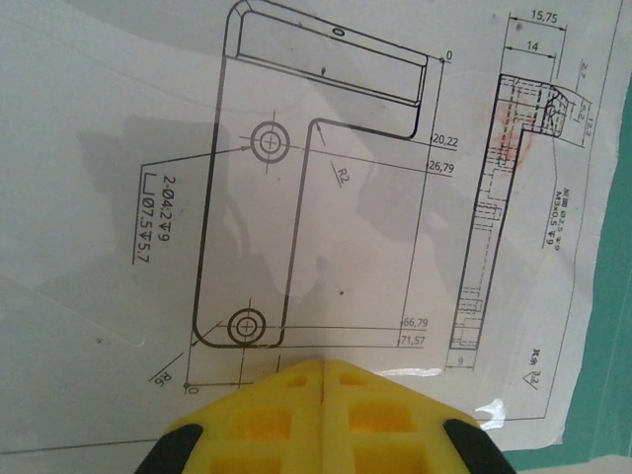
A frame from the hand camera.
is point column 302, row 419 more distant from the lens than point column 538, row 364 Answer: no
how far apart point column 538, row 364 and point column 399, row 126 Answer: The distance separating point column 538, row 364 and point column 399, row 126 is roughly 8.4 cm.
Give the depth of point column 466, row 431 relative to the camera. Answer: The distance from the camera to point column 466, row 431 comes out to 6.1 cm.
